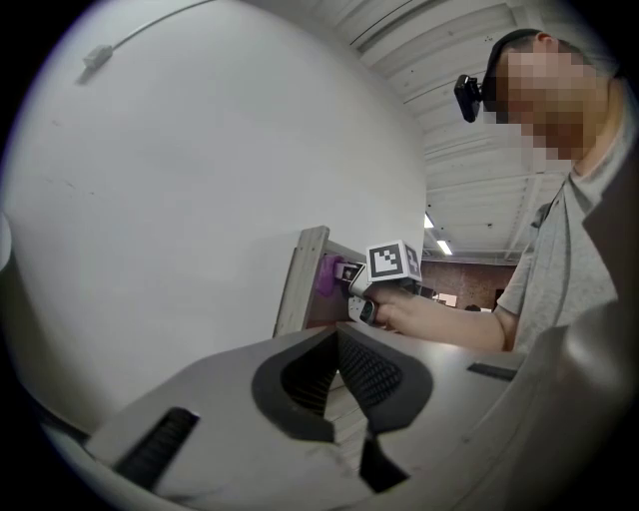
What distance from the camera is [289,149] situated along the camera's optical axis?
1.337 feet

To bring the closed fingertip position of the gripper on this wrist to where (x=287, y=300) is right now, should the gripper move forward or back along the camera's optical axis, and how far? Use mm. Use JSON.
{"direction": "forward", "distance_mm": 271}

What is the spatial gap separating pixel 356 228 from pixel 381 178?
0.34 m

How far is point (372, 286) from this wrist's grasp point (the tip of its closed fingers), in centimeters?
16.7

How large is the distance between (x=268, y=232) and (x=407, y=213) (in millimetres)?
856

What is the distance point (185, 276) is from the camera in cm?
27.1

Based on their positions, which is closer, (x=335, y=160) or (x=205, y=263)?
(x=205, y=263)

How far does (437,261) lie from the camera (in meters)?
5.40

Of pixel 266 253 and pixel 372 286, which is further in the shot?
pixel 266 253

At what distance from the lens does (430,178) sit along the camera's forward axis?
187.5cm

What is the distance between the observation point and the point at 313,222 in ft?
1.54

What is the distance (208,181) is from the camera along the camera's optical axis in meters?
0.29

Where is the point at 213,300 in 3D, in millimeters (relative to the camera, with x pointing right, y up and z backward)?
(-272, -119, -308)

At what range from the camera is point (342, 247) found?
510 mm

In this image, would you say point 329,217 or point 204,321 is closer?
point 204,321

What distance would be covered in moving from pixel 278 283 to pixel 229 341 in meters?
0.21

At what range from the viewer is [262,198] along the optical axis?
1.223 feet

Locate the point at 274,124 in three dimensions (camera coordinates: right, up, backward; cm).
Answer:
(-15.8, 39.9, -37.0)

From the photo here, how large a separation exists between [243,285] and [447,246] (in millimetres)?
4829

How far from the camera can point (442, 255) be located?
5.10m

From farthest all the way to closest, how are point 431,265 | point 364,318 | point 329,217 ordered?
point 431,265, point 329,217, point 364,318

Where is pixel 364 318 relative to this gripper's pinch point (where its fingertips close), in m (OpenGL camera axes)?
(0.063, -0.065, -0.139)

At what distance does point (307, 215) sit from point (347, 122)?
506 mm

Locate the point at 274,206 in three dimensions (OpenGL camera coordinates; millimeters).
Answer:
(-141, 128, -393)

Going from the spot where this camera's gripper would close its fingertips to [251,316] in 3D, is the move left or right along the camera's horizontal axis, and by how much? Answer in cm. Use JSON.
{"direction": "left", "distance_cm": 20.7}

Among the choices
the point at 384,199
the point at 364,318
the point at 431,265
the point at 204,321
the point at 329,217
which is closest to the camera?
the point at 364,318

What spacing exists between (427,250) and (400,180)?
5.57 metres
